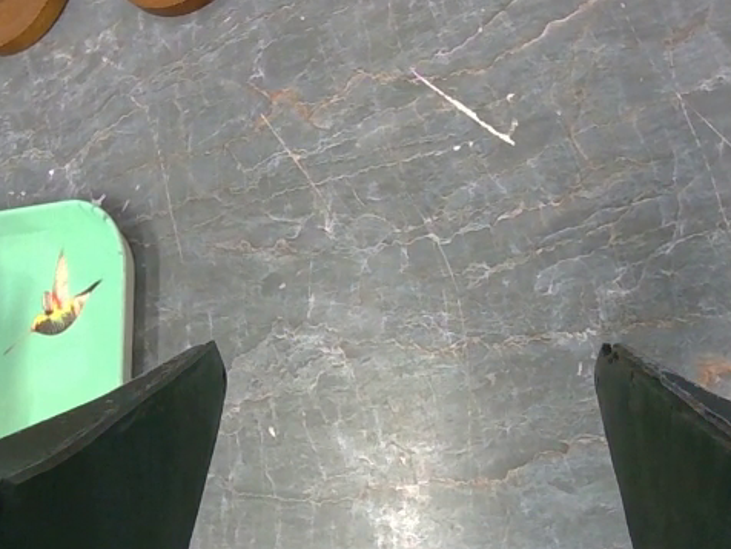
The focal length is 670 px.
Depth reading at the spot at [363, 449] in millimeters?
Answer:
321 millimeters.
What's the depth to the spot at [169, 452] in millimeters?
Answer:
119 millimeters.
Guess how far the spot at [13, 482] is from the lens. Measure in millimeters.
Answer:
77 millimeters.
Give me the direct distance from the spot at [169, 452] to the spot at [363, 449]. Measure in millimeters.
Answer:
211 millimeters.
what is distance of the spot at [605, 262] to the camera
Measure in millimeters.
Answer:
285 millimeters.
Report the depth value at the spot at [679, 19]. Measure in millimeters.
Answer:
285 millimeters.
